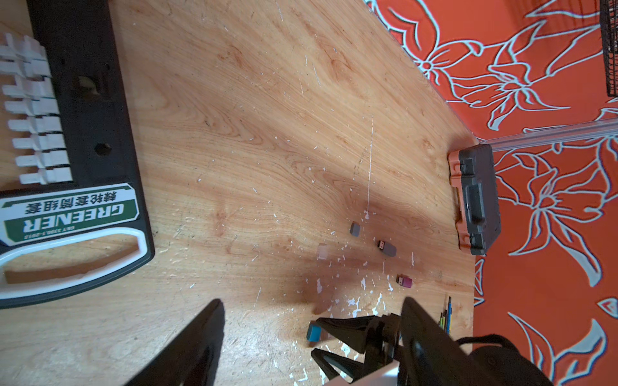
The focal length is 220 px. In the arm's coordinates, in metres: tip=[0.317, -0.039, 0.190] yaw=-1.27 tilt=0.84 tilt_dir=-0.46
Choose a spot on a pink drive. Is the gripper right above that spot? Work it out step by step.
Pink drive: at (405, 281)
Where the gripper would land: (215, 252)
Error right in the picture ≈ 0.348 m
Error up in the picture ≈ -0.091 m
Picture right, in the arm's axes = (cos(yaw), sin(yaw)) = (cos(-1.27), sin(-1.27)) = (0.296, -0.955)
Picture up, in the arm's axes = (-sin(yaw), cos(yaw)) = (0.955, 0.296)
Move = error right × picture right + error up × picture up = 0.348 × (0.296, -0.955) + (-0.091) × (0.955, 0.296) = (0.016, -0.359) m
Target = tip + move = (0.317, -0.039) + (0.016, -0.359) = (0.333, -0.398) m
Length of the move = √(0.016² + (-0.359)²) = 0.359 m
Lined up (within 0.02 m)? 0.359 ≥ 0.02, so no
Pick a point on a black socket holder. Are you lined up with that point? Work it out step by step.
Black socket holder: at (84, 100)
Where the gripper would land: (215, 252)
Error right in the picture ≈ -0.102 m
Error up in the picture ≈ 0.120 m
Picture right, in the arm's axes = (cos(yaw), sin(yaw)) = (cos(-1.27), sin(-1.27)) = (0.296, -0.955)
Picture up, in the arm's axes = (-sin(yaw), cos(yaw)) = (0.955, 0.296)
Move = error right × picture right + error up × picture up = -0.102 × (0.296, -0.955) + 0.120 × (0.955, 0.296) = (0.084, 0.133) m
Target = tip + move = (0.317, -0.039) + (0.084, 0.133) = (0.401, 0.094) m
Length of the move = √(0.084² + 0.133²) = 0.157 m
Lined up (within 0.02 m)? 0.157 ≥ 0.02, so no
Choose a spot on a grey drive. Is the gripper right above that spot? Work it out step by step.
Grey drive: at (388, 248)
Where the gripper would land: (215, 252)
Error right in the picture ≈ 0.295 m
Error up in the picture ≈ -0.024 m
Picture right, in the arm's axes = (cos(yaw), sin(yaw)) = (cos(-1.27), sin(-1.27)) = (0.296, -0.955)
Picture up, in the arm's axes = (-sin(yaw), cos(yaw)) = (0.955, 0.296)
Move = error right × picture right + error up × picture up = 0.295 × (0.296, -0.955) + (-0.024) × (0.955, 0.296) = (0.064, -0.289) m
Target = tip + move = (0.317, -0.039) + (0.064, -0.289) = (0.381, -0.328) m
Length of the move = √(0.064² + (-0.289)²) = 0.296 m
Lined up (within 0.02 m)? 0.296 ≥ 0.02, so no
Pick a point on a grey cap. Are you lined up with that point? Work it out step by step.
Grey cap: at (355, 229)
Where the gripper would land: (215, 252)
Error right in the picture ≈ 0.207 m
Error up in the picture ≈ 0.011 m
Picture right, in the arm's axes = (cos(yaw), sin(yaw)) = (cos(-1.27), sin(-1.27)) = (0.296, -0.955)
Picture up, in the arm's axes = (-sin(yaw), cos(yaw)) = (0.955, 0.296)
Move = error right × picture right + error up × picture up = 0.207 × (0.296, -0.955) + 0.011 × (0.955, 0.296) = (0.072, -0.194) m
Target = tip + move = (0.317, -0.039) + (0.072, -0.194) = (0.389, -0.233) m
Length of the move = √(0.072² + (-0.194)²) = 0.207 m
Lined up (within 0.02 m)? 0.207 ≥ 0.02, so no
